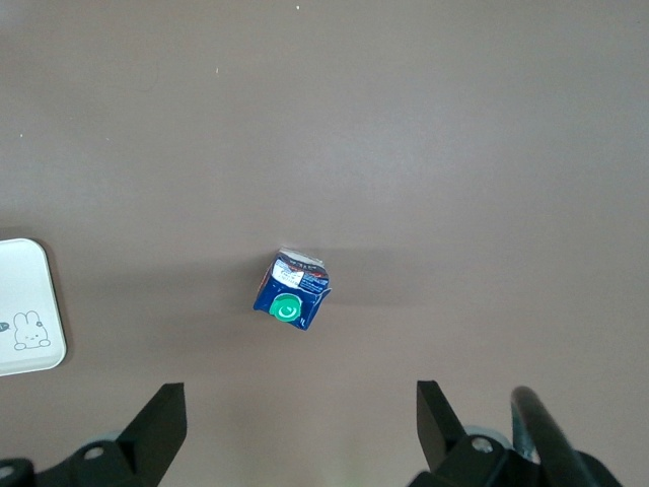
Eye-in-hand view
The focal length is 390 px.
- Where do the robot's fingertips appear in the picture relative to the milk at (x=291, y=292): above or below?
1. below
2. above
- 1
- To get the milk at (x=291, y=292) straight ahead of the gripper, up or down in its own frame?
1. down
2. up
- 1
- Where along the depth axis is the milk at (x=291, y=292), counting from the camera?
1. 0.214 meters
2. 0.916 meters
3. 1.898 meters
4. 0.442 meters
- 4
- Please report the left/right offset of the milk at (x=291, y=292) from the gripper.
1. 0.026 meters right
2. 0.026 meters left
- 2
